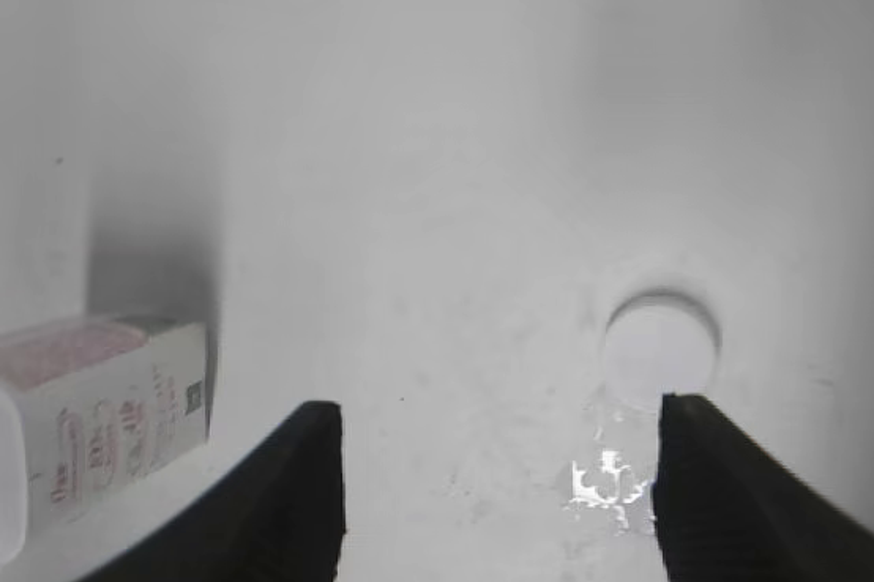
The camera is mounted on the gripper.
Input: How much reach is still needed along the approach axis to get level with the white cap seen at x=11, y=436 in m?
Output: Around 0.089 metres.
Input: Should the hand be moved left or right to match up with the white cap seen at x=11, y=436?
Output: Left.
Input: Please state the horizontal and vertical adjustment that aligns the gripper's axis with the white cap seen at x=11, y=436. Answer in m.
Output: Left by 0.137 metres / down by 0.055 metres.
